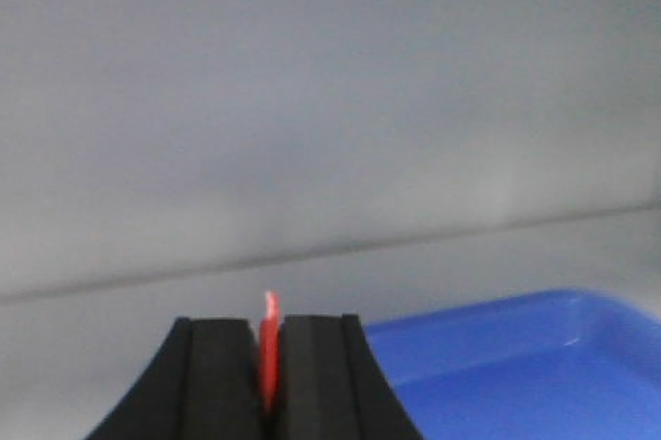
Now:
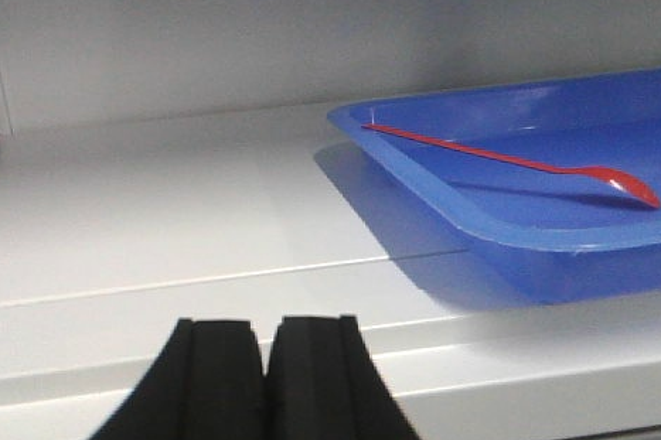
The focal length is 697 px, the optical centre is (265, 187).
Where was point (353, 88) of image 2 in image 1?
[164, 261]
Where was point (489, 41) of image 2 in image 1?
[309, 212]
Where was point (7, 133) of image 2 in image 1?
out of view
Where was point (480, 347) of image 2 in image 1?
out of view
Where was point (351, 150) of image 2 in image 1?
hidden
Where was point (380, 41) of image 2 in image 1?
[195, 212]
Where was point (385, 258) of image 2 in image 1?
out of view
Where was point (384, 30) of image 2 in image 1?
[200, 201]
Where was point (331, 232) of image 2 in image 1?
out of view
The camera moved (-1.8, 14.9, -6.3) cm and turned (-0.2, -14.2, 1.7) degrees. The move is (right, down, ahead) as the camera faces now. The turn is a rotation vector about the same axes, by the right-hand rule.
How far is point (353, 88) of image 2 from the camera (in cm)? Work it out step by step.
Same point in image 1: (164, 261)
Lens distortion: small
With the camera's turn undone = (164, 261) rotated by (0.2, 14.2, -1.7) degrees = (340, 259)
Parallax in y = 259 - 88 = 171 px
Pixels from centre = 259 - 187 = 72 px
Depth = (focal length * move down - pixels from centre * move ahead) / parallax = (697 * 14.9 - 72 * (-6.3)) / 171 = (10385.3 - (-453.6)) / 171 = 10838.9 / 171 = 63.4 cm
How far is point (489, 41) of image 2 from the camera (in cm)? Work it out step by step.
Same point in image 1: (309, 212)
Lens distortion: small
With the camera's turn undone = (309, 212) rotated by (0.2, 14.2, -1.7) degrees = (490, 207)
Parallax in y = 207 - 41 = 166 px
Pixels from centre = 207 - 187 = 20 px
Depth = (focal length * move down - pixels from centre * move ahead) / parallax = (697 * 14.9 - 20 * (-6.3)) / 166 = (10385.3 - (-126)) / 166 = 10511.3 / 166 = 63.3 cm
